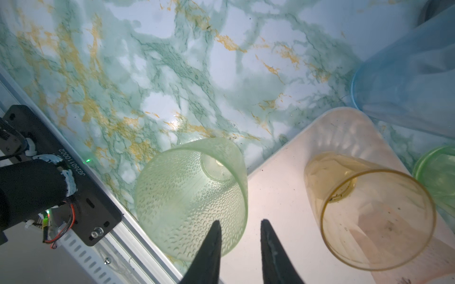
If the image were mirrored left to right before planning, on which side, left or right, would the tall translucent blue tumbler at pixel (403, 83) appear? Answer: left
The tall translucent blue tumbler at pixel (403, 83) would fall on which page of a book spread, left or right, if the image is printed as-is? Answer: right
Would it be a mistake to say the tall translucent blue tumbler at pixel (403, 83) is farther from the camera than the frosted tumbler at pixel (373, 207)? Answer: yes
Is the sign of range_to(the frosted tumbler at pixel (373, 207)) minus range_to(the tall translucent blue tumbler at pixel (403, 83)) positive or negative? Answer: positive
